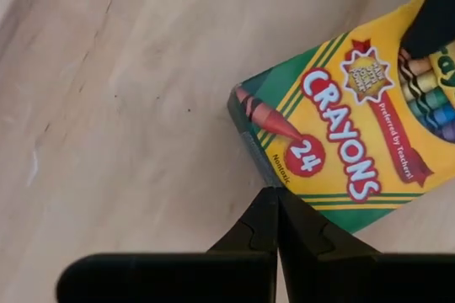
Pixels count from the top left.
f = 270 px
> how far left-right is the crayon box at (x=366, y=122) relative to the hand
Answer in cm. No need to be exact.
3 right
